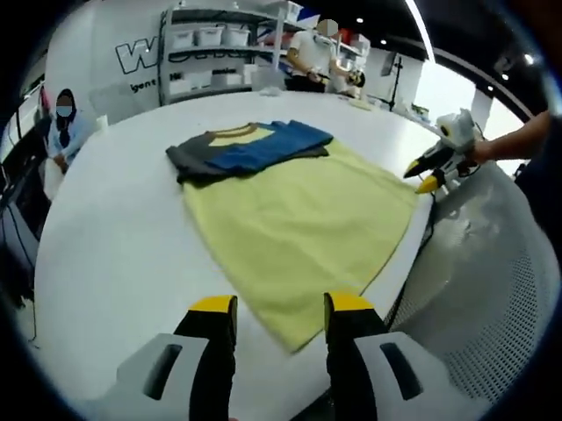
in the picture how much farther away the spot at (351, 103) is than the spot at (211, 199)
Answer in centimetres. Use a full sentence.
From the viewpoint, the spot at (351, 103) is farther than the spot at (211, 199) by approximately 91.2 centimetres.
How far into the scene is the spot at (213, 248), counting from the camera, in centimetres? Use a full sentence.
In camera coordinates, the spot at (213, 248) has a depth of 17.4 centimetres.
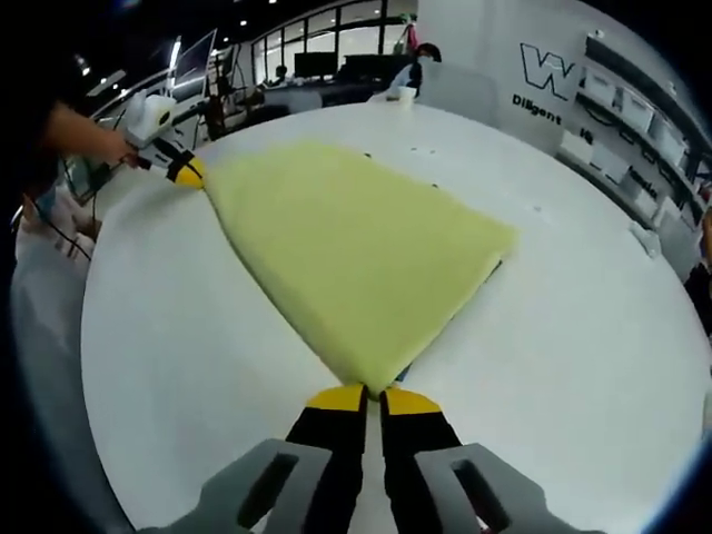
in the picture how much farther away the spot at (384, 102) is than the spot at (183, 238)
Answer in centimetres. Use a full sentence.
From the viewpoint, the spot at (384, 102) is farther than the spot at (183, 238) by approximately 55.8 centimetres.
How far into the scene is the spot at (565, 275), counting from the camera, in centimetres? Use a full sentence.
In camera coordinates, the spot at (565, 275) has a depth of 19.1 centimetres.
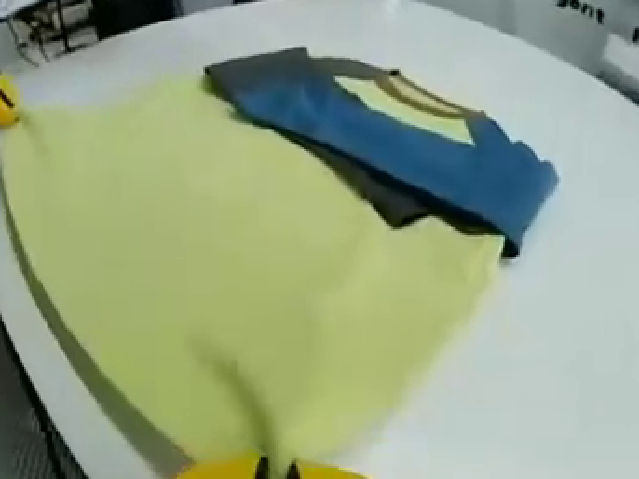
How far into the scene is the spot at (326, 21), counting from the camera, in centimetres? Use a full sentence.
In camera coordinates, the spot at (326, 21) has a depth of 64.9 centimetres.
